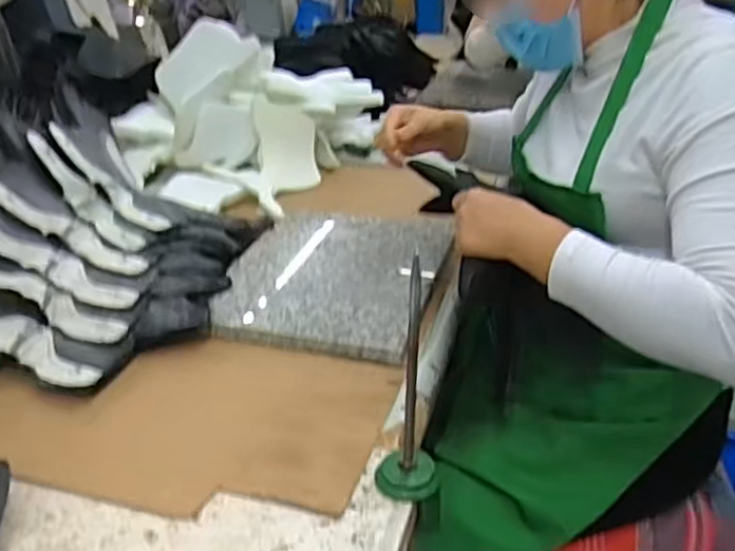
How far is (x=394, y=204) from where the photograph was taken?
51.27 inches

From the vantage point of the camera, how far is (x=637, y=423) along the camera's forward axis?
85.6 centimetres

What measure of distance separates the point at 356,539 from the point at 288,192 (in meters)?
0.838

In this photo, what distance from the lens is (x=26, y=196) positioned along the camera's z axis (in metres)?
0.939

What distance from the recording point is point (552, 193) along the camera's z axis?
0.817m

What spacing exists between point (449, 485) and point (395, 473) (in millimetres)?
209

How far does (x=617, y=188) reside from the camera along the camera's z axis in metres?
0.772

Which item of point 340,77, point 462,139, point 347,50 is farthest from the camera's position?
point 347,50

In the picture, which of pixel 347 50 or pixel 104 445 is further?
pixel 347 50

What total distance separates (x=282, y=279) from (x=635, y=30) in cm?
53.3

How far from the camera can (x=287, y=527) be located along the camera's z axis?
2.095 feet

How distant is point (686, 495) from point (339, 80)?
961 millimetres

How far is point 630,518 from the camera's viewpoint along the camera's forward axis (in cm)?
88.6

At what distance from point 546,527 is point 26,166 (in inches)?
31.62

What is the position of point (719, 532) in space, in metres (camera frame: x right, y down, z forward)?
(0.423, 0.309, 0.875)

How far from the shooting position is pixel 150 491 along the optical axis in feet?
2.238

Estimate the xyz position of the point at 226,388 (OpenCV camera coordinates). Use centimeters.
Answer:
(-15.9, 12.8, 81.2)

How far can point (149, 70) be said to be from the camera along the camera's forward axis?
1420 mm

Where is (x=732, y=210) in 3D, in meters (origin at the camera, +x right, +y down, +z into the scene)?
(0.327, -0.058, 0.657)

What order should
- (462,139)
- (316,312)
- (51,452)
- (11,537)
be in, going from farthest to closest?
(462,139) > (316,312) > (51,452) > (11,537)

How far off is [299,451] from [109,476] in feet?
0.613

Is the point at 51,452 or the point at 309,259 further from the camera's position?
the point at 309,259
